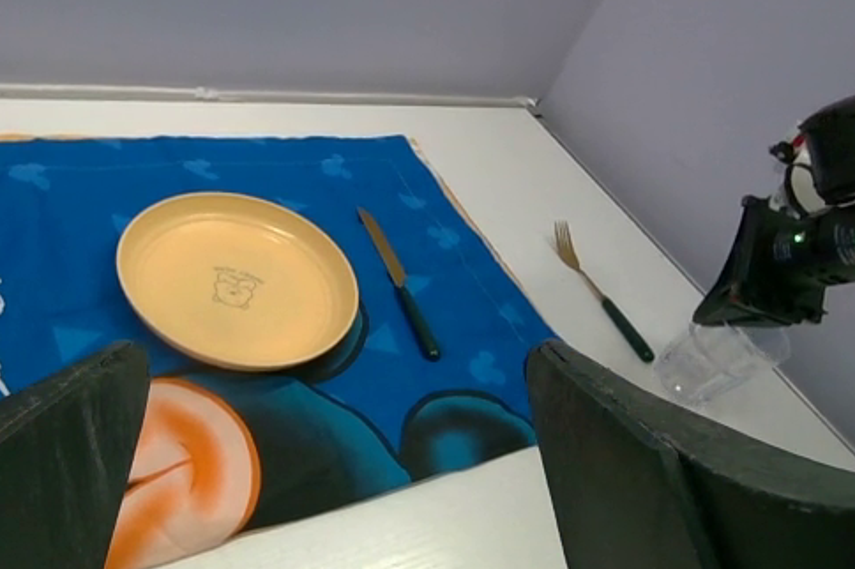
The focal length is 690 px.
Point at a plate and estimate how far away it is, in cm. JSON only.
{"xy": [230, 276], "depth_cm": 58.8}
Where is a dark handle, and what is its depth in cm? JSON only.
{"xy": [615, 315], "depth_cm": 73.5}
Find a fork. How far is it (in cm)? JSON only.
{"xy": [564, 246], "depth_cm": 80.1}
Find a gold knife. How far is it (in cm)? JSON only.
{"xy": [419, 326], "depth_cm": 61.7}
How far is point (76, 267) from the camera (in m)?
0.541
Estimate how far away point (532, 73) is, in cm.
103.1
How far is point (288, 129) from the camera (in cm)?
78.3
